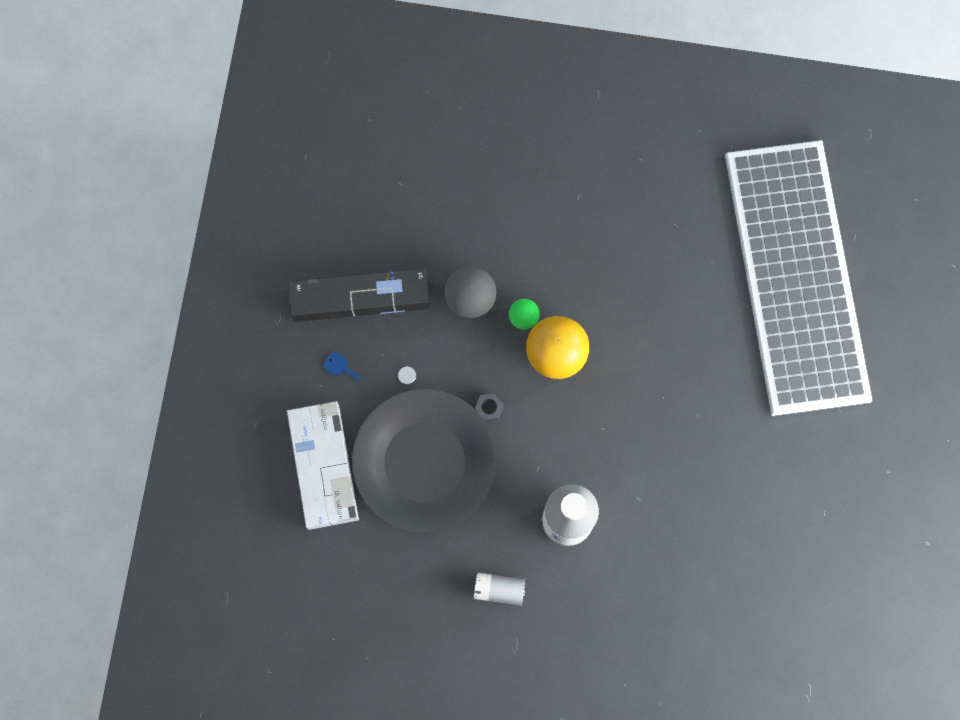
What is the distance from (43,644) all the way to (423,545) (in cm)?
91.1

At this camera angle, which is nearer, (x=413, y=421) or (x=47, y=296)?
(x=413, y=421)

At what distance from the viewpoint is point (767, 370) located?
201.9 cm

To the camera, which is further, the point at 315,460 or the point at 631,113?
the point at 631,113

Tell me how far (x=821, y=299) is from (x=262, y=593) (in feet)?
2.68

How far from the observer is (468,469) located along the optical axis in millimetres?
2001

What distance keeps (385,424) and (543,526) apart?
0.24 metres

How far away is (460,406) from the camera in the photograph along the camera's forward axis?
78.92 inches

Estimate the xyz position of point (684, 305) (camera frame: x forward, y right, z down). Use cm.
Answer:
(205.2, 26.9, -7.2)

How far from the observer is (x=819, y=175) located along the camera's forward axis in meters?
2.07

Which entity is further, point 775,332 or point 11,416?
point 11,416

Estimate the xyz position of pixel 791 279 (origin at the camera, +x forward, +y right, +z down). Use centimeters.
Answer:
(204.1, 40.8, -10.5)

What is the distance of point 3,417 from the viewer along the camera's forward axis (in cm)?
266.1

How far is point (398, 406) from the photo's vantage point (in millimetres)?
2008

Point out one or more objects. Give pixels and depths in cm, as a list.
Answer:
- keyboard [797,278]: 204.2 cm
- plate [424,460]: 200.6 cm

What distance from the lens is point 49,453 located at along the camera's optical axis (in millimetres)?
2647

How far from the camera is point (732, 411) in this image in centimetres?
202.2

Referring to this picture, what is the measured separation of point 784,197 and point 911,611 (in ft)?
1.84
